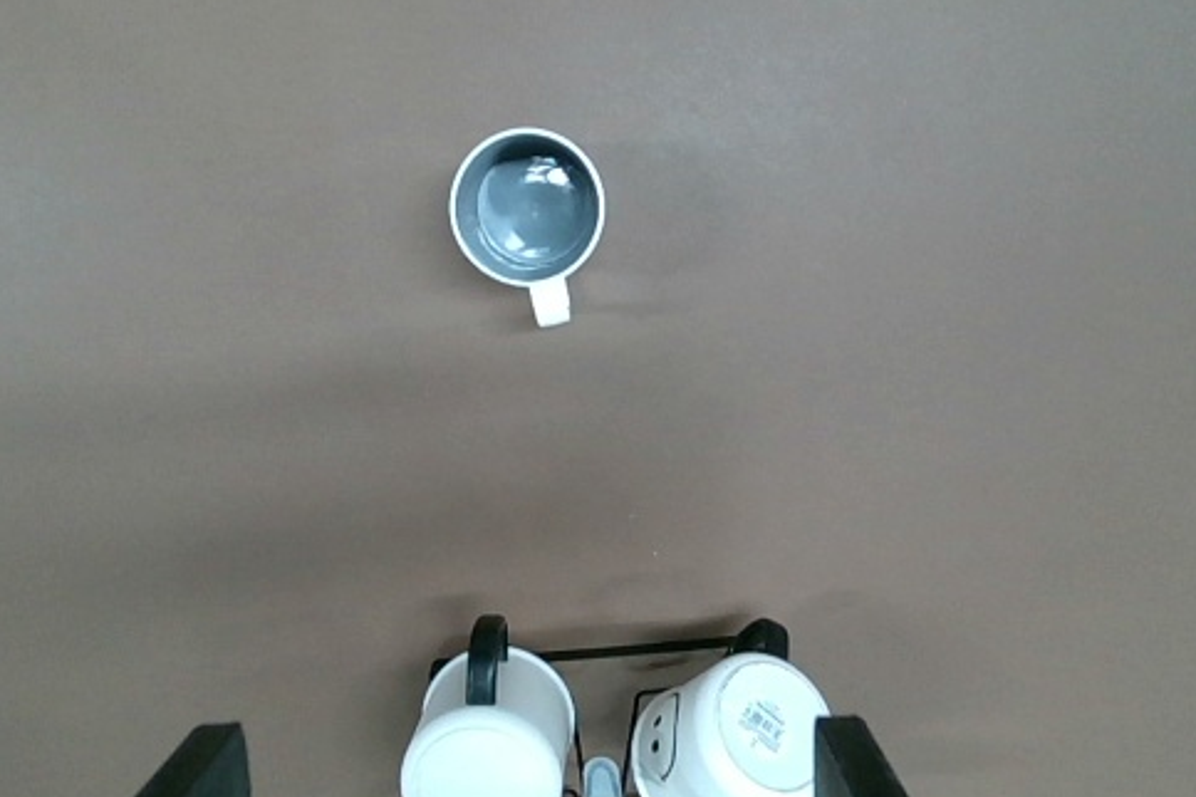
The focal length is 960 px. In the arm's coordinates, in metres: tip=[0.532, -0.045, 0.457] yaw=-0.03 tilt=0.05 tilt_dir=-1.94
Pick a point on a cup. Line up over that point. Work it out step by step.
Cup: at (486, 753)
Spot straight below the gripper: (583, 364)
Gap right in the image: about -0.051 m
Gap up in the image: about -0.181 m
Image right, in the arm's axes = (cos(yaw), sin(yaw)) = (cos(-0.03), sin(-0.03)) = (1.000, -0.030)
Image up, in the arm's axes = (-sin(yaw), cos(yaw)) = (0.030, 1.000)
Move = gap right * image right + gap up * image up = -0.051 * (1.000, -0.030) + (-0.181) * (0.030, 1.000) = (-0.056, -0.179) m
New position = tip + move = (0.532, -0.045) + (-0.056, -0.179) = (0.476, -0.224) m
Distance to move = sqrt((-0.056)^2 + (-0.179)^2) = 0.188 m
Lined up before moving (within 0.02 m)? 0.188 >= 0.02, so no
